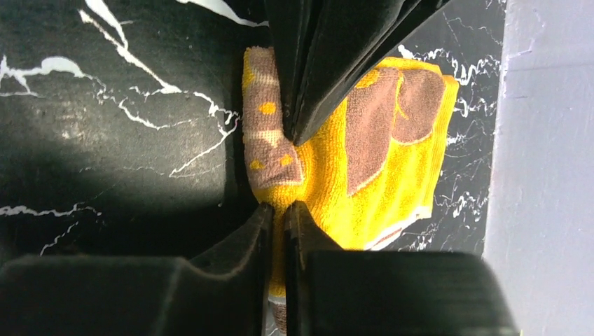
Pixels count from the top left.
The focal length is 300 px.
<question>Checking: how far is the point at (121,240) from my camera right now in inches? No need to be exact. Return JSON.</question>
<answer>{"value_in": 4}</answer>
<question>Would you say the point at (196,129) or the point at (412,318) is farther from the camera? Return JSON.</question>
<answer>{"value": "point at (196,129)"}</answer>
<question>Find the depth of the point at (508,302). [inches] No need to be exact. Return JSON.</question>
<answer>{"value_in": 22}</answer>
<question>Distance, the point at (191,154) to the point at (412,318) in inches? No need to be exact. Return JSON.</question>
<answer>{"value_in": 4}</answer>
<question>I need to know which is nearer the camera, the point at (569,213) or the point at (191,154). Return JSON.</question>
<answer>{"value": "point at (191,154)"}</answer>
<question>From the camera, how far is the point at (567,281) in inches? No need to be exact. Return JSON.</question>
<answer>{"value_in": 20}</answer>
